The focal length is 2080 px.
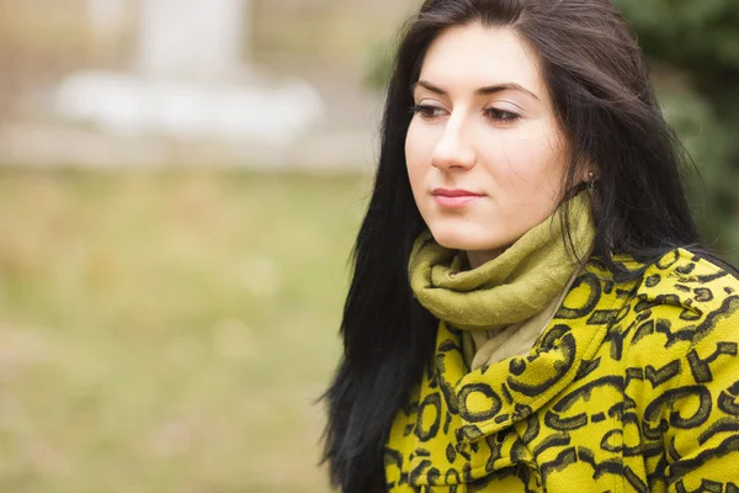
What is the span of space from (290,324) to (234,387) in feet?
6.43

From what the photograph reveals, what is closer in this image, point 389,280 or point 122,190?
point 389,280

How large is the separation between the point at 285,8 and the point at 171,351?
23.8 meters

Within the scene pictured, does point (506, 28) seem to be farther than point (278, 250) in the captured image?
No

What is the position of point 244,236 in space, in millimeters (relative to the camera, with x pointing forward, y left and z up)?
(16928, 1019, 85)

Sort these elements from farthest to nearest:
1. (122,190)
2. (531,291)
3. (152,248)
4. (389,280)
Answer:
(122,190), (152,248), (389,280), (531,291)

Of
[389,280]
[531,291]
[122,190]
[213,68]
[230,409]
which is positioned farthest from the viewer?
[213,68]

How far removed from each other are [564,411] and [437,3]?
938 mm

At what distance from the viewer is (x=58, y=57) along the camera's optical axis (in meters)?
26.8

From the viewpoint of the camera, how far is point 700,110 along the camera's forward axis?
9158mm

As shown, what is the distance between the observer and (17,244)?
1526 centimetres

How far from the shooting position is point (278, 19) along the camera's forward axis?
3501cm

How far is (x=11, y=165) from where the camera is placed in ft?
65.3

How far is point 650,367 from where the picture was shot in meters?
3.74

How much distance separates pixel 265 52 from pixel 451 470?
2944 centimetres

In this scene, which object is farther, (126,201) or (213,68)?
(213,68)

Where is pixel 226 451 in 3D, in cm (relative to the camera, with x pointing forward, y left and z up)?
(998, 69, -99)

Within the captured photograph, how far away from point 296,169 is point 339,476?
1656 cm

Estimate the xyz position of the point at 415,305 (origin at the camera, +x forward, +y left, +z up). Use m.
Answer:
(4.81, -0.11, -0.14)

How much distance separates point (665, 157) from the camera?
13.6 ft

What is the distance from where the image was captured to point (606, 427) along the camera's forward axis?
12.4ft

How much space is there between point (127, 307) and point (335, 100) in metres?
13.1

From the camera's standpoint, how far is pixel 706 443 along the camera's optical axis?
3629 mm
